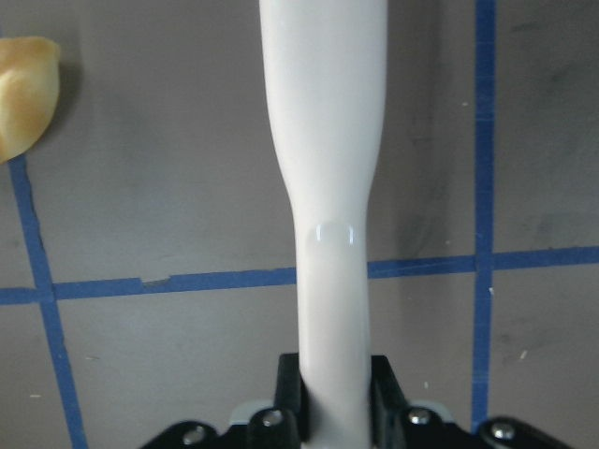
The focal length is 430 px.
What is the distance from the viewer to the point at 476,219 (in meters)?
0.233

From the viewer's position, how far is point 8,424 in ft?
0.863

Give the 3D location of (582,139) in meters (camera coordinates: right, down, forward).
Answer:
(0.146, -0.045, 0.224)

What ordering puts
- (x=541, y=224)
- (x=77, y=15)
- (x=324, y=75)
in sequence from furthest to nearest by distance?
(x=541, y=224) > (x=77, y=15) > (x=324, y=75)

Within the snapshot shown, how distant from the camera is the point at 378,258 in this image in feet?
0.782

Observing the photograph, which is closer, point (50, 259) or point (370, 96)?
point (370, 96)

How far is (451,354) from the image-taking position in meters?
0.253

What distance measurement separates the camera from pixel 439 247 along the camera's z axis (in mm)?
237

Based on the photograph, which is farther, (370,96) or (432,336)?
(432,336)

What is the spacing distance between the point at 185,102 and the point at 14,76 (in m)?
0.075

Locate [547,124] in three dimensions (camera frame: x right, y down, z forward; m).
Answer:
(0.126, -0.052, 0.222)

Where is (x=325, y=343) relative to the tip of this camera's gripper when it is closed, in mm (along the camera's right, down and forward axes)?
(-5, -21, -26)

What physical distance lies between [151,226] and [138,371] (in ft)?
0.292

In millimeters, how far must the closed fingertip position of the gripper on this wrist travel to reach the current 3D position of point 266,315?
92

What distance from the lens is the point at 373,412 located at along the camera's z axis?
14.1 centimetres

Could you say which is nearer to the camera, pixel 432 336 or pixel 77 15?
pixel 77 15

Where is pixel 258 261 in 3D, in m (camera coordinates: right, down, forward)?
(-0.023, 0.019, 0.238)

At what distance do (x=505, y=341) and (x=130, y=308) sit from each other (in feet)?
0.707

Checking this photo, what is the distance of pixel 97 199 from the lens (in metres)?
0.230

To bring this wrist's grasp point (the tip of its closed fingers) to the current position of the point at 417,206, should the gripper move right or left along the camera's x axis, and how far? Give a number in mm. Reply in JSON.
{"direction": "right", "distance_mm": 50}

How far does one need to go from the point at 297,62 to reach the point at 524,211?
6.33 inches

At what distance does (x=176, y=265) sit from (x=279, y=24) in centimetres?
14.6

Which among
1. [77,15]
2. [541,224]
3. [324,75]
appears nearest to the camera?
[324,75]

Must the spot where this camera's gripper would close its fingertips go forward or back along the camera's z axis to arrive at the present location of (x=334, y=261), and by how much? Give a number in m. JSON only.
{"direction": "back", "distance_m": 0.024}

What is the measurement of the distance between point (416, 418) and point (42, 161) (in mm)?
217

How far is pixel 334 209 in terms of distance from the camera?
137 millimetres

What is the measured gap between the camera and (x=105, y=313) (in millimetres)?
246
